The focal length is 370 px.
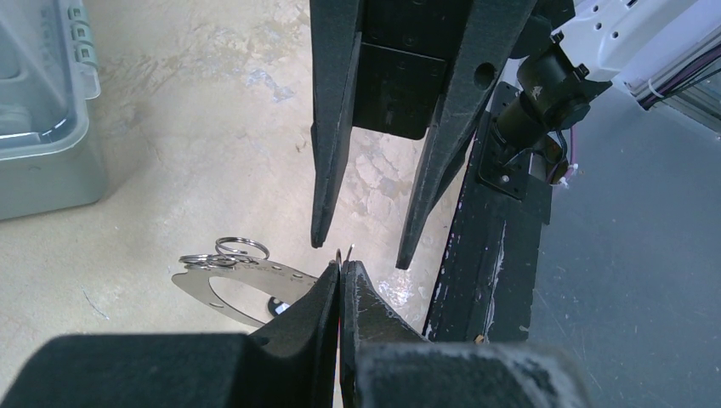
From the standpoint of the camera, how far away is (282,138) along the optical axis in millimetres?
407

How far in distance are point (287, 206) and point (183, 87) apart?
178 mm

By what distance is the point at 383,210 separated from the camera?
409 millimetres

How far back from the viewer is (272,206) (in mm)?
370

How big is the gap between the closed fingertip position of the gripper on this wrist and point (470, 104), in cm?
7.9

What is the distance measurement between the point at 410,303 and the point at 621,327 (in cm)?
27.1

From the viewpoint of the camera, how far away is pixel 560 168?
50.6cm

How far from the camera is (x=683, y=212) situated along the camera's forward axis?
563 mm

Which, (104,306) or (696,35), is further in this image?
(696,35)

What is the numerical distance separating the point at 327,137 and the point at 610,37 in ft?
1.122

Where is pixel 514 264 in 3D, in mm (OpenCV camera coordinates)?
(172, 67, 423)

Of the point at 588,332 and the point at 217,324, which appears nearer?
the point at 217,324

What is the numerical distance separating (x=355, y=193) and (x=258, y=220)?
0.109 meters

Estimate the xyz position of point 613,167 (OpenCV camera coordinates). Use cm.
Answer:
(38.2, -6.1, 55.9)

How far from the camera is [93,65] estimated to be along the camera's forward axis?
0.253 metres

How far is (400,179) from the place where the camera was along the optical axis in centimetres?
43.3

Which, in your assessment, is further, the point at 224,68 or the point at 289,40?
the point at 289,40

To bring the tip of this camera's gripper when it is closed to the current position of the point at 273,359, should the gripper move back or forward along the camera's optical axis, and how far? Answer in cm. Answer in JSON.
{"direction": "back", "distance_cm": 10.8}

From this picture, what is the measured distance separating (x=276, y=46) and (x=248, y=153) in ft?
0.547

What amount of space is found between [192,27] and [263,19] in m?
0.090

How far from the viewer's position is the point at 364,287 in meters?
0.113

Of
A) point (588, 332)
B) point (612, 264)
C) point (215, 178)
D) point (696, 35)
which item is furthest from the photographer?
point (696, 35)

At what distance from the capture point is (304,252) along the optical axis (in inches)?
14.17

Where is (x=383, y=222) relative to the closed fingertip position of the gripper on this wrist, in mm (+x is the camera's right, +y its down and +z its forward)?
(27, -8, 254)

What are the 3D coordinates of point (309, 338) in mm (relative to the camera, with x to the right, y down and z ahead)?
(-11, 27, 74)

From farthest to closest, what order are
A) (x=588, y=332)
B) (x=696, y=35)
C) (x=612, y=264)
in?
(x=696, y=35) → (x=612, y=264) → (x=588, y=332)

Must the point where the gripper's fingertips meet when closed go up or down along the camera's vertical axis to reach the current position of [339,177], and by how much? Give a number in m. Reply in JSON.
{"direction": "up", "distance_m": 0.037}
